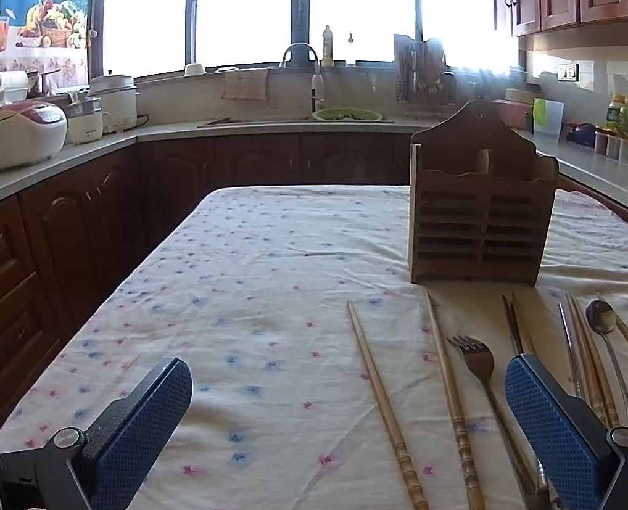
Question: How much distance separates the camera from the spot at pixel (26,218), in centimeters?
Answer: That's 83.9 cm.

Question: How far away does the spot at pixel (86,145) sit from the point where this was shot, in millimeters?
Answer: The camera is 1278 mm from the spot at pixel (86,145).

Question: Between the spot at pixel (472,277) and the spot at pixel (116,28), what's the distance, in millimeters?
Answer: It comes to 2514 mm.

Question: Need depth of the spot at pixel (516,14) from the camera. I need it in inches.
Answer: 52.4 in.

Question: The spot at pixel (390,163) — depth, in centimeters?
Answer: Maybe 142.2 cm.

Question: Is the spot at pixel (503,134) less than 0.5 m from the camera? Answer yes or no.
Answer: Yes.

